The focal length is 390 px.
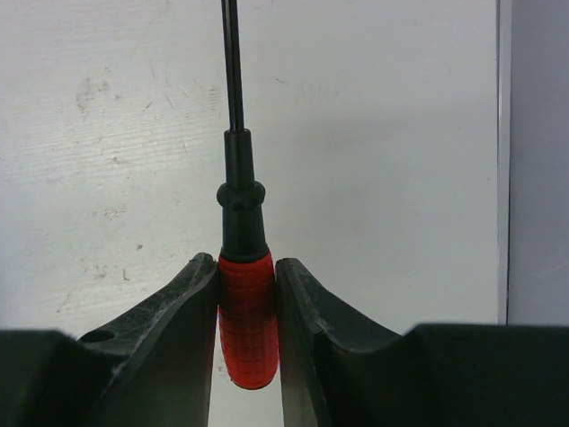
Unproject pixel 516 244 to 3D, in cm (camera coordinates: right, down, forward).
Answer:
(21.0, 2.8, 36.9)

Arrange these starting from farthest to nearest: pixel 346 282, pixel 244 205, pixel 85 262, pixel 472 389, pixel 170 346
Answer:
1. pixel 346 282
2. pixel 85 262
3. pixel 244 205
4. pixel 170 346
5. pixel 472 389

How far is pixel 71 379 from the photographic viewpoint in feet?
0.113

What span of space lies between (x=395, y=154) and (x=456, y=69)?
3.28 inches

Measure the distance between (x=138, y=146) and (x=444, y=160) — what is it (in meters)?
0.255

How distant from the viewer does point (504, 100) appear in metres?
0.340

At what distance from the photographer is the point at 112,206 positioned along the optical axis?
310 mm

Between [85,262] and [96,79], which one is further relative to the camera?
[85,262]

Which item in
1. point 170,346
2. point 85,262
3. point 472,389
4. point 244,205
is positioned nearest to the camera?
point 472,389

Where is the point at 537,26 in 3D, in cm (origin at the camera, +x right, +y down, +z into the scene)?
(20.3, -15.0, 32.6)

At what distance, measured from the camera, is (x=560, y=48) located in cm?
31.1

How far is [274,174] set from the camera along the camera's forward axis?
324 millimetres

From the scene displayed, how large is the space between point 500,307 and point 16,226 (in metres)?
0.434

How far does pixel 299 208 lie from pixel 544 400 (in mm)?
301

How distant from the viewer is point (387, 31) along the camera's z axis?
31.5 centimetres

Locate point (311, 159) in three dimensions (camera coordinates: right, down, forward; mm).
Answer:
(22, -45, 326)

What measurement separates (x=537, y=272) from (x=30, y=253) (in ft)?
1.440

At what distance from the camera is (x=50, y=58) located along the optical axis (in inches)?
11.16

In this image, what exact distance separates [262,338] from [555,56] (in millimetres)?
327

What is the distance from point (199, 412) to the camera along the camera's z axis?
0.311 feet

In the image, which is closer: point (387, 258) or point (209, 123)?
point (209, 123)

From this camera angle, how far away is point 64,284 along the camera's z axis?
1.035ft

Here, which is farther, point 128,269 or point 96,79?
point 128,269
